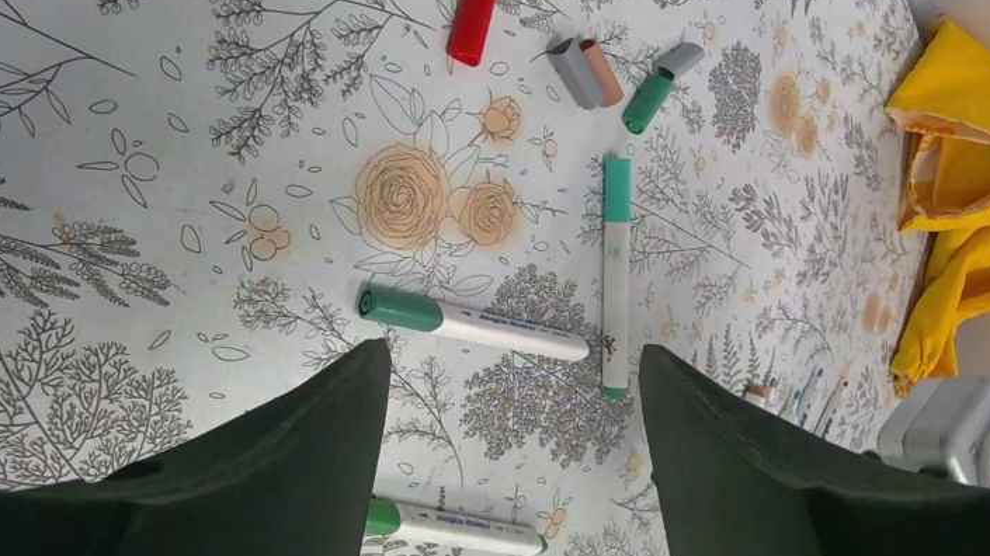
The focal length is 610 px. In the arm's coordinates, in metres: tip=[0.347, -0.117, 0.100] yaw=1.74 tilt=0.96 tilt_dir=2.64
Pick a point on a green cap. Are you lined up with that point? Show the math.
Green cap: pixel (389, 308)
Spot straight below the gripper: (349, 296)
Offset right in the picture ≈ 0.011 m
Offset up in the picture ≈ -0.004 m
Picture right, in the arm's axes = (cos(yaw), sin(yaw)) = (cos(1.74), sin(1.74)) = (-0.168, 0.986)
Picture up, in the arm's axes = (-sin(yaw), cos(yaw)) = (-0.986, -0.168)
Move = offset right × picture right + offset up × picture up = 0.011 × (-0.168, 0.986) + (-0.004) × (-0.986, -0.168) = (0.002, 0.012) m
Target = tip + move = (0.347, -0.117) + (0.002, 0.012) = (0.349, -0.105) m
Length of the move = √(0.002² + 0.012²) = 0.012 m
Lined up (within 0.02 m)? 0.012 < 0.02, so yes
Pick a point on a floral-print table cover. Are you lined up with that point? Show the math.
Floral-print table cover: pixel (223, 150)
Spot straight below the gripper: (349, 296)
Offset right in the picture ≈ -0.039 m
Offset up in the picture ≈ 0.051 m
Picture right, in the arm's axes = (cos(yaw), sin(yaw)) = (cos(1.74), sin(1.74)) = (-0.168, 0.986)
Picture up, in the arm's axes = (-sin(yaw), cos(yaw)) = (-0.986, -0.168)
Move = offset right × picture right + offset up × picture up = -0.039 × (-0.168, 0.986) + 0.051 × (-0.986, -0.168) = (-0.044, -0.047) m
Target = tip + move = (0.347, -0.117) + (-0.044, -0.047) = (0.303, -0.164) m
Length of the move = √((-0.044)² + (-0.047)²) = 0.064 m
Lined up (within 0.02 m)? 0.064 ≥ 0.02, so no
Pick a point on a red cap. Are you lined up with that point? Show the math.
Red cap: pixel (472, 20)
Spot straight below the gripper: (349, 296)
Offset right in the picture ≈ 0.050 m
Offset up in the picture ≈ 0.100 m
Picture right, in the arm's axes = (cos(yaw), sin(yaw)) = (cos(1.74), sin(1.74)) = (-0.168, 0.986)
Picture up, in the arm's axes = (-sin(yaw), cos(yaw)) = (-0.986, -0.168)
Move = offset right × picture right + offset up × picture up = 0.050 × (-0.168, 0.986) + 0.100 × (-0.986, -0.168) = (-0.107, 0.033) m
Target = tip + move = (0.347, -0.117) + (-0.107, 0.033) = (0.240, -0.084) m
Length of the move = √((-0.107)² + 0.033²) = 0.112 m
Lined up (within 0.02 m)? 0.112 ≥ 0.02, so no
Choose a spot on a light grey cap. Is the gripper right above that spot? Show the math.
Light grey cap: pixel (566, 56)
Spot straight below the gripper: (349, 296)
Offset right in the picture ≈ 0.100 m
Offset up in the picture ≈ 0.093 m
Picture right, in the arm's axes = (cos(yaw), sin(yaw)) = (cos(1.74), sin(1.74)) = (-0.168, 0.986)
Picture up, in the arm's axes = (-sin(yaw), cos(yaw)) = (-0.986, -0.168)
Move = offset right × picture right + offset up × picture up = 0.100 × (-0.168, 0.986) + 0.093 × (-0.986, -0.168) = (-0.108, 0.083) m
Target = tip + move = (0.347, -0.117) + (-0.108, 0.083) = (0.239, -0.034) m
Length of the move = √((-0.108)² + 0.083²) = 0.136 m
Lined up (within 0.02 m)? 0.136 ≥ 0.02, so no
